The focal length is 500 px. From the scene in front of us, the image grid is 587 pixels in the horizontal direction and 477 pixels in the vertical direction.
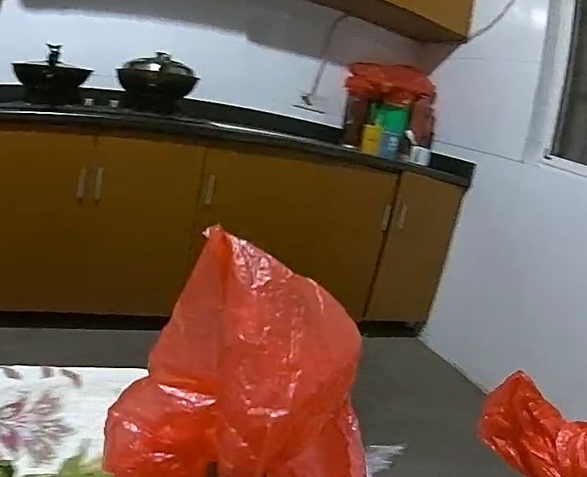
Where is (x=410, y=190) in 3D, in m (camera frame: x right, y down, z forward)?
(0.484, -0.211, 2.042)

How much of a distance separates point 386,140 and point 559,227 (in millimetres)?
876

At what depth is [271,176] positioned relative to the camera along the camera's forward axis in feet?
5.888

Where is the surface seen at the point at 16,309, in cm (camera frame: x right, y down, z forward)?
(-95.4, 20.9, 152.8)

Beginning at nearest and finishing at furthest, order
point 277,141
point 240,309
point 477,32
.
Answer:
point 240,309 → point 277,141 → point 477,32

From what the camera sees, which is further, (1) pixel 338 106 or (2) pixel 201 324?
(1) pixel 338 106

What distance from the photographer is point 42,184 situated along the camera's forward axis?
1472 millimetres

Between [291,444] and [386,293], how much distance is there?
82.30 inches

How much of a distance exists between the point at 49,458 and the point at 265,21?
218.8 cm

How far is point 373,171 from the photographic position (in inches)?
76.92

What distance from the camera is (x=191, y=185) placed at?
168.5 centimetres

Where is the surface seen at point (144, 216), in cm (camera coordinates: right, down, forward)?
(-49.7, -8.5, 164.5)

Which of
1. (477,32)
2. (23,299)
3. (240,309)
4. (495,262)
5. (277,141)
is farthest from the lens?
(477,32)

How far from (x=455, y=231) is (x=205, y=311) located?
86.80 inches

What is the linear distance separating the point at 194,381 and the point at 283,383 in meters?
0.028

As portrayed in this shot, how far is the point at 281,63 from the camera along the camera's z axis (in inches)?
89.08

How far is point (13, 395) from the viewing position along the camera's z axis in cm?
42.8

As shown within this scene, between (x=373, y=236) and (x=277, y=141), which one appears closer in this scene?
(x=277, y=141)

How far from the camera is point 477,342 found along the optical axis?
6.504ft

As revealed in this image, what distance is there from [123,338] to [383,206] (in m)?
1.133

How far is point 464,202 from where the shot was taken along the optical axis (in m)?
2.164

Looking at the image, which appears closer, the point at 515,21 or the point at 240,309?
the point at 240,309

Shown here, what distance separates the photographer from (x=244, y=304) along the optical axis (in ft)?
0.372
